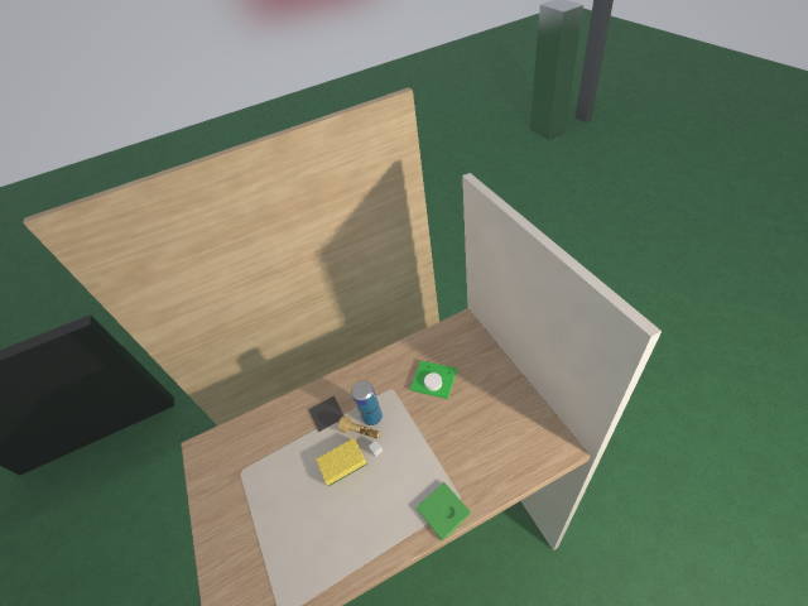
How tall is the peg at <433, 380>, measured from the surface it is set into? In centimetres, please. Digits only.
1.4

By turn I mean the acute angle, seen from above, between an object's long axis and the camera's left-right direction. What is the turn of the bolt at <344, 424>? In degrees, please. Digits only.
21

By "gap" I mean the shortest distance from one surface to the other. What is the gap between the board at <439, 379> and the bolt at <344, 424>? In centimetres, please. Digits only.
14.0

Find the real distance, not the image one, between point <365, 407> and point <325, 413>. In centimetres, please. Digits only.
16.5

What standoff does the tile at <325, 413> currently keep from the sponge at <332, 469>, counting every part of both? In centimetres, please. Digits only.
7.4

